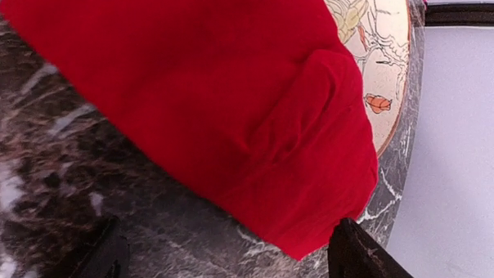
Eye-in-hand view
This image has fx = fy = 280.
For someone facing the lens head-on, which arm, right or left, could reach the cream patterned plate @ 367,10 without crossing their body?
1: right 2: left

2

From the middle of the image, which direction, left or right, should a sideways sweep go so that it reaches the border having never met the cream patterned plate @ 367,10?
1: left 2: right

1

